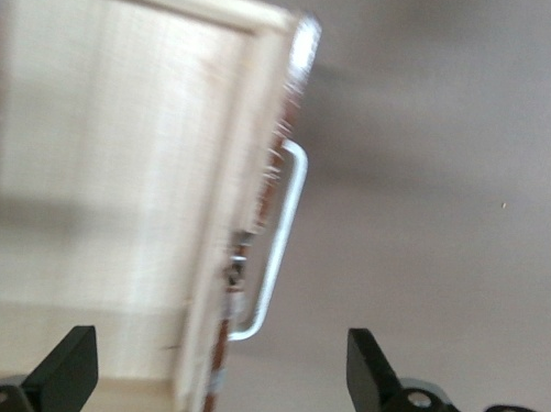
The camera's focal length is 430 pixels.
Would you say the handle seen at <293, 190> is left or right of the gripper? Right.
Please tell me the depth of the handle seen at <293, 190> as seen from the camera. [mm] Approx. 471 millimetres.
In the wrist camera's image, what's the vertical gap between the handle seen at <293, 190> and the gripper's pointing direction? [mm] Up: 35 millimetres.
